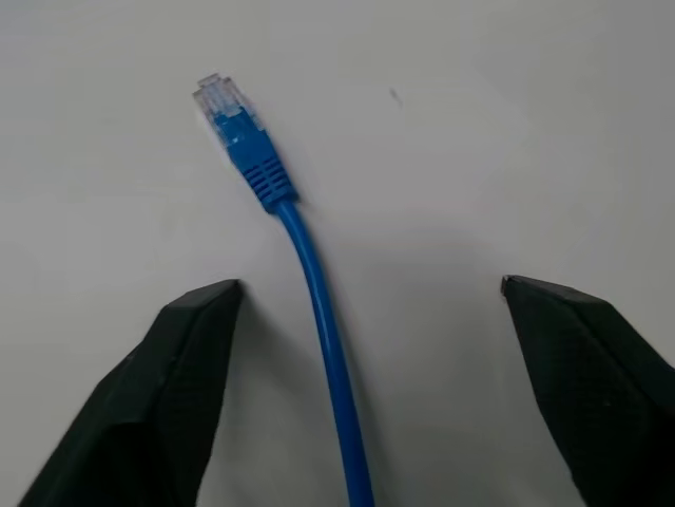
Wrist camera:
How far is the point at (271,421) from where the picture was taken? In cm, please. 9.6cm
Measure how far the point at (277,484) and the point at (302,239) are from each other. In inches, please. 2.2in
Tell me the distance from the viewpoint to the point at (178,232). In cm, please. 10.9cm
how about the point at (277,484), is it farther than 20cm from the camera no
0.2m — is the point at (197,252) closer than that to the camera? yes
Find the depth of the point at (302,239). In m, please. 0.104m
